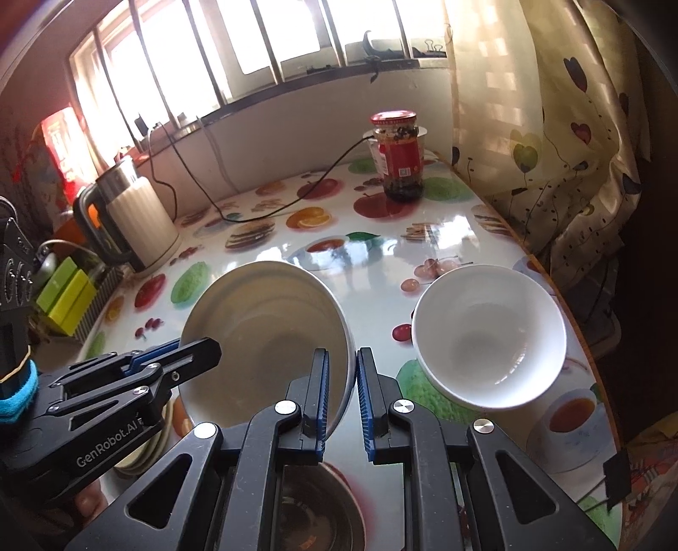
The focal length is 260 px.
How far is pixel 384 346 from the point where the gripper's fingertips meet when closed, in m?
0.103

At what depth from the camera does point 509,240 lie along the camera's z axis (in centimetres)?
26.8

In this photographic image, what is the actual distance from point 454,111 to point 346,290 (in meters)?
0.415

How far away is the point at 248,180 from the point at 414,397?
588mm

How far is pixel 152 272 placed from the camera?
440mm

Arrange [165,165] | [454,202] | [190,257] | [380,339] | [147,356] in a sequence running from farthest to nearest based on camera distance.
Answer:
[165,165] → [190,257] → [454,202] → [380,339] → [147,356]

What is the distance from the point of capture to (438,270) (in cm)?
26.7

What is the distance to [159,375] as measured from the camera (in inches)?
3.96

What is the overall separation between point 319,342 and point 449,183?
0.382 m

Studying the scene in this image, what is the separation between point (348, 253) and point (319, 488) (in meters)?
0.259

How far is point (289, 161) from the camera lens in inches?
21.42

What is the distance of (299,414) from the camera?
77mm

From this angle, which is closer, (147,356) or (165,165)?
(147,356)

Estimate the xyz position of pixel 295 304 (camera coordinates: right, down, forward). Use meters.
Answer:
(-0.025, 0.010, 0.154)

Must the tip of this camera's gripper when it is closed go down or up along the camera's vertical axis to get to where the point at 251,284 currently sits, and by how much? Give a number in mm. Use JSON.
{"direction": "up", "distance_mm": 38}

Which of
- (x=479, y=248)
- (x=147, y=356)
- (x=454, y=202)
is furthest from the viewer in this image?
(x=454, y=202)

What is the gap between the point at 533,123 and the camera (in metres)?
0.262

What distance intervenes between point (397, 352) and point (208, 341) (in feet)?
0.497

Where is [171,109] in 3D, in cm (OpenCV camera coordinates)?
(-40.5, -43.2, 42.3)

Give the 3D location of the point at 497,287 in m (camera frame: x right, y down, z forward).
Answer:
(0.120, -0.001, 0.172)

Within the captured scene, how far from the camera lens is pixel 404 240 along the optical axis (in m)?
0.315

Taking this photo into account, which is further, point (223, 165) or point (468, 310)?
point (223, 165)

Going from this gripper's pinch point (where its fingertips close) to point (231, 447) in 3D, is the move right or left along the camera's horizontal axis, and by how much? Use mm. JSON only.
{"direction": "left", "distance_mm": 33}

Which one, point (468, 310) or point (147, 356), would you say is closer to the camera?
point (147, 356)

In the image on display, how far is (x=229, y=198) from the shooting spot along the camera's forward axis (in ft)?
1.916

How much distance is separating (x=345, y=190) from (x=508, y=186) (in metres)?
0.309

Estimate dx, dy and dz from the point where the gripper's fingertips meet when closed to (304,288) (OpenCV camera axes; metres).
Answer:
(-0.021, -0.036, 0.018)
